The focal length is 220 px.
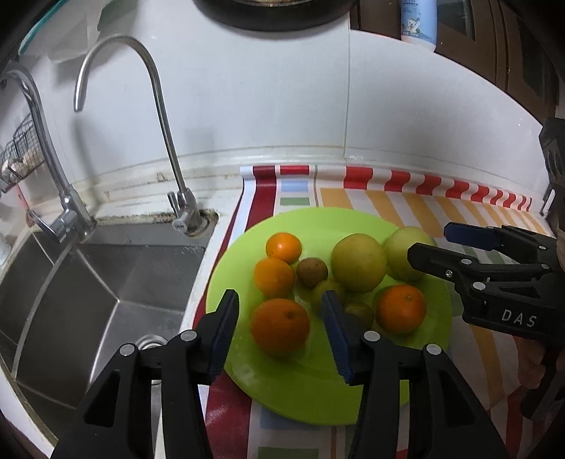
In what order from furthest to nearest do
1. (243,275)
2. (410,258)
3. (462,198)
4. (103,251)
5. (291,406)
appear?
(462,198)
(103,251)
(243,275)
(410,258)
(291,406)

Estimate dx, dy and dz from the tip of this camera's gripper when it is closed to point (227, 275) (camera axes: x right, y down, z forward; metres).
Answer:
(-0.047, -0.003, 0.059)

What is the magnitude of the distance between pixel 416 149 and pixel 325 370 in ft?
1.122

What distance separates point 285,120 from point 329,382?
1.014 ft

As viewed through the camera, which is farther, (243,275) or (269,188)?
(269,188)

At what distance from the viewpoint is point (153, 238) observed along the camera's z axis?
28.5 cm

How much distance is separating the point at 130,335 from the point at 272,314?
0.576ft

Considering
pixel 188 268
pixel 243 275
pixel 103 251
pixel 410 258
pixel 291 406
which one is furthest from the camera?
pixel 103 251

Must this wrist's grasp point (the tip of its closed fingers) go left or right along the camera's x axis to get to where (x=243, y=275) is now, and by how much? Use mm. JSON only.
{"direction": "left", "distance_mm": 33}

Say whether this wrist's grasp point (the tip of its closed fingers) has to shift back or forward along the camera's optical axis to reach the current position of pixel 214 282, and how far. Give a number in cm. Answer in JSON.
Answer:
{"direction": "forward", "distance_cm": 5.1}

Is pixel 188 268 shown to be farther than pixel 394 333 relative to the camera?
Yes

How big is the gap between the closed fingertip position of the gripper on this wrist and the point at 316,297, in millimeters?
44

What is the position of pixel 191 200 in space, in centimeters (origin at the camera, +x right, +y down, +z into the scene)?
(-11.6, -5.3, 26.5)

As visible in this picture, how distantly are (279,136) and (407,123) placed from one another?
0.201 metres

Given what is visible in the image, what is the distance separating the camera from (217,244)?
248mm

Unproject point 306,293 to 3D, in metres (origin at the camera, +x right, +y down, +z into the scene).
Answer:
(0.023, 0.047, 0.185)

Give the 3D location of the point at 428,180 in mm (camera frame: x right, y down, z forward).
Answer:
(243, -98, 286)

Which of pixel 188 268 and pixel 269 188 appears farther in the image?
pixel 269 188

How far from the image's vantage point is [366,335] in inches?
2.92

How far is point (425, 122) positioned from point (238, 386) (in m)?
0.400

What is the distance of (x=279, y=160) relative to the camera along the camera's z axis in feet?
1.005

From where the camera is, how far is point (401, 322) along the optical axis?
13.4 cm

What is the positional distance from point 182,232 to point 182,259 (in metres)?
0.050

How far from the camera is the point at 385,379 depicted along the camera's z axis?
0.051 m

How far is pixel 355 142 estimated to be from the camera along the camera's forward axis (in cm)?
29.0

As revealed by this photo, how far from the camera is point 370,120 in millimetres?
262

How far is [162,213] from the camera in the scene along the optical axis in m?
0.310
